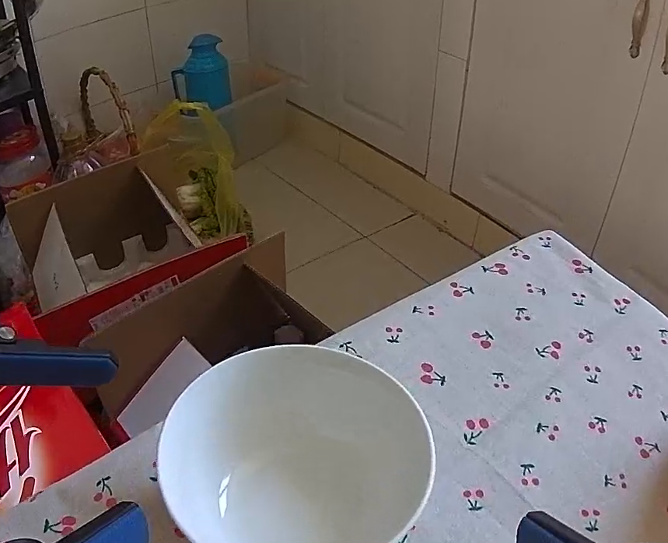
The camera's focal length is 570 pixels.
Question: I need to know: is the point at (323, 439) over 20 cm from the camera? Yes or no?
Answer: Yes

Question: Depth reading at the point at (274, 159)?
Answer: 164.2 cm

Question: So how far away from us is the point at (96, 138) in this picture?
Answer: 117.5 cm

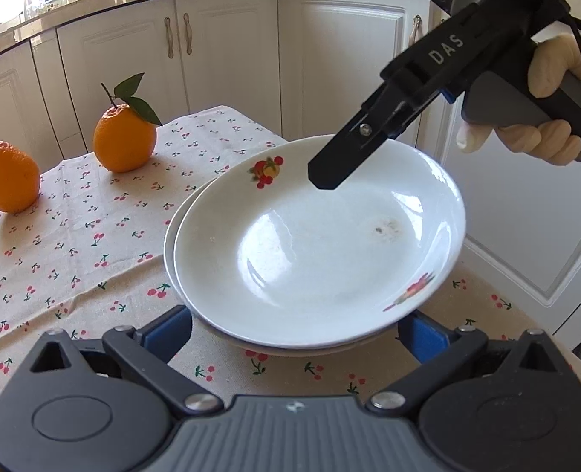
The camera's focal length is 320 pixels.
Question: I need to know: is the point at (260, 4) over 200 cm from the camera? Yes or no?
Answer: No

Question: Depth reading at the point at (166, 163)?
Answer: 36.1 cm

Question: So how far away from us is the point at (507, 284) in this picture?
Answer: 67.8 cm

